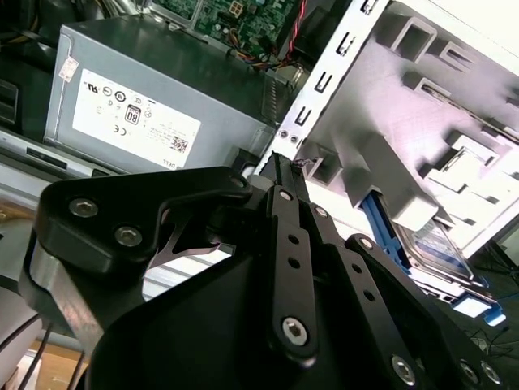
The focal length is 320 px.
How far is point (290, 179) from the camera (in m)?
0.148
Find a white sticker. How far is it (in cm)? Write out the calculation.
Position in the image: (114, 114)
Opposite edges: (78, 98), (191, 146)
Apparent size = √((191 - 78)² + (146 - 98)²) = 123 px
Actual size ≈ 7.7 cm
Depth = focal length · actual size / apparent size = 320 · 7.7 / 123 = 20.0 cm
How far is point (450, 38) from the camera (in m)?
0.305
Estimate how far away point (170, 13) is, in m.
0.294
